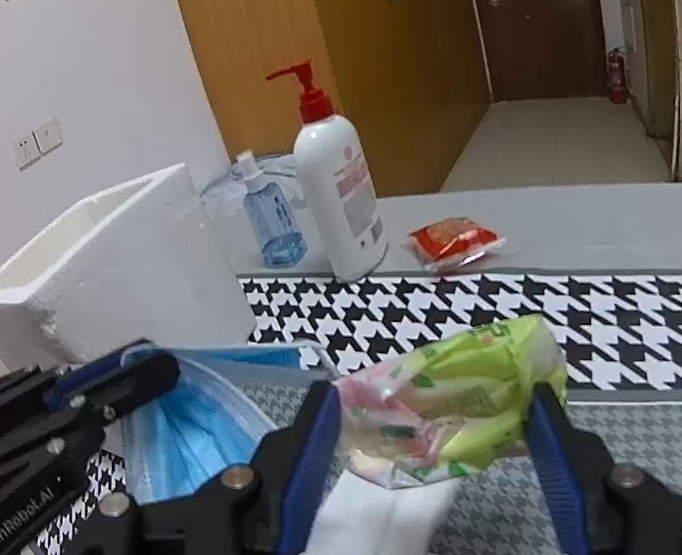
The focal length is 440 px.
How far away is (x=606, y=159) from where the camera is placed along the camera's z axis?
205.5 centimetres

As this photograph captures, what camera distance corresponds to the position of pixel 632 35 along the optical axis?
217.7 centimetres

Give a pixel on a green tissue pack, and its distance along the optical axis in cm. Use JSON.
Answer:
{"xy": [474, 400], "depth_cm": 11.4}

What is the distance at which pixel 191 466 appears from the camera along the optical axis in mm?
174

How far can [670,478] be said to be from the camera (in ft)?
0.524

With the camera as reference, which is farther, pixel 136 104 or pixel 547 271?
pixel 136 104

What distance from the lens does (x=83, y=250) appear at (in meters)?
0.241

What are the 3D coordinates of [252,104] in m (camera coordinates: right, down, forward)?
(-0.361, -0.651, 1.579)

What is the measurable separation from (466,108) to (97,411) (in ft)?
9.949

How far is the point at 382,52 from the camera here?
1675 millimetres

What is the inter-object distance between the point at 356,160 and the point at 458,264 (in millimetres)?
127

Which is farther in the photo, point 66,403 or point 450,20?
point 450,20

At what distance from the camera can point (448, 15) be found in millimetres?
2460

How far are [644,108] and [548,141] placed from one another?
732 mm

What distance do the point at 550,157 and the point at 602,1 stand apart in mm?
1719

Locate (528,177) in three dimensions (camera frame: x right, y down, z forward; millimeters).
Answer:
(975, -535, 2139)

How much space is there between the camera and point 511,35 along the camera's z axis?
306.4cm

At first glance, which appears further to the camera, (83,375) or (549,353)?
(83,375)
